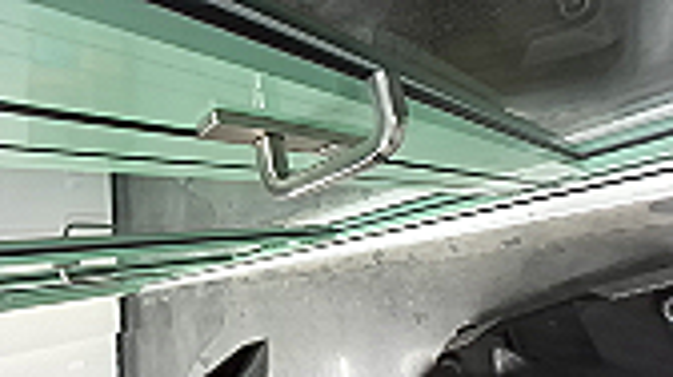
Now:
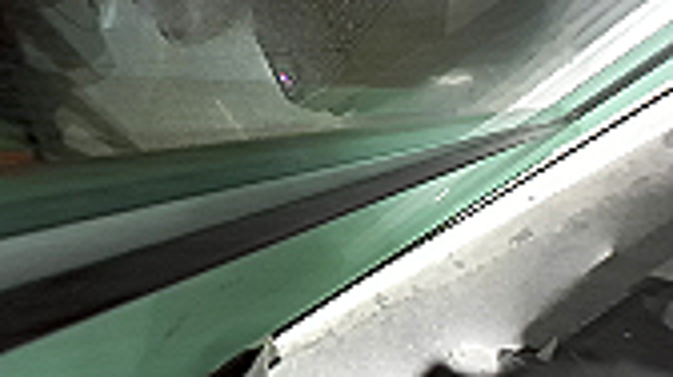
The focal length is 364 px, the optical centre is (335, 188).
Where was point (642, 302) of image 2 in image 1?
[573, 304]
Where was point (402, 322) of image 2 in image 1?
[389, 279]
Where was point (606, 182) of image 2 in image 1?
[592, 223]
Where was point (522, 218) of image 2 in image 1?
[518, 229]
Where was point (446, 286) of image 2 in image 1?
[435, 262]
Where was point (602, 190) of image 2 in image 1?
[587, 228]
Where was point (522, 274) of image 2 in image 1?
[499, 271]
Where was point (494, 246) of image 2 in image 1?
[487, 243]
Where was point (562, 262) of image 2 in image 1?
[533, 272]
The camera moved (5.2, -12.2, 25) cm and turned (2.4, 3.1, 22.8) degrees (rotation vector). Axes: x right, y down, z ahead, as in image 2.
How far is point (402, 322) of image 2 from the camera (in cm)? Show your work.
Match in image 1: (389, 279)
Lens distortion: small
Without the rotation = (389, 279) rotated by (-2.4, -3.1, -22.8) degrees = (404, 270)
Shift in y = 270 - 322 = -52 px
Pixels from centre = 270 - 188 = 82 px
Depth = (focal length × move down - pixels from centre × move ahead) / shift = (364 × (-12.2) - 82 × 25) / (-52) = (-4440.8 - 2050) / (-52) = -6490.8 / (-52) = 124.8 cm
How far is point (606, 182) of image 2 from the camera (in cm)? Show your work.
Match in image 1: (592, 223)
Lens distortion: small
Without the rotation = (592, 223) rotated by (-2.4, -3.1, -22.8) degrees = (560, 141)
Shift in x = 560 - 606 = -46 px
Pixels from centre = 560 - 335 = 225 px
Depth = (focal length × move right - pixels from centre × move ahead) / shift = (364 × 5.2 - 225 × 25) / (-46) = (1892.8 - 5625) / (-46) = -3732.2 / (-46) = 81.1 cm
